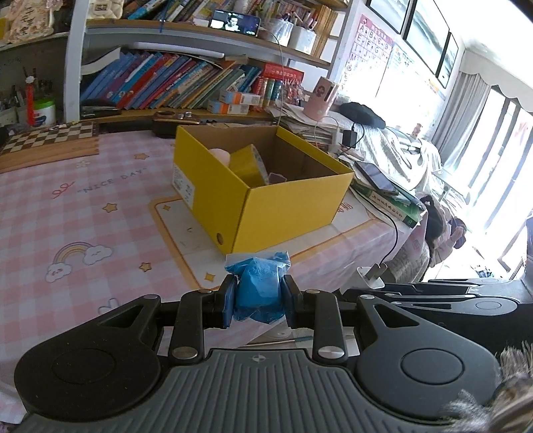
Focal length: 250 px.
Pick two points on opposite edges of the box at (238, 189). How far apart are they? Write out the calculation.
Physical span: about 30.1 cm
Opposite edges: (176, 189), (346, 190)
Span in pixels = sqrt((346 - 176)^2 + (190 - 189)^2) = 170 px
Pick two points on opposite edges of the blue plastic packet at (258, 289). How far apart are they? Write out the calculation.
Physical span: about 4.0 cm
Opposite edges: (257, 254), (260, 321)
Span in pixels = sqrt((260 - 257)^2 + (321 - 254)^2) = 67 px
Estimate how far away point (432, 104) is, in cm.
217.7
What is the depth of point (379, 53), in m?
1.308
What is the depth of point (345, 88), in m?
1.391
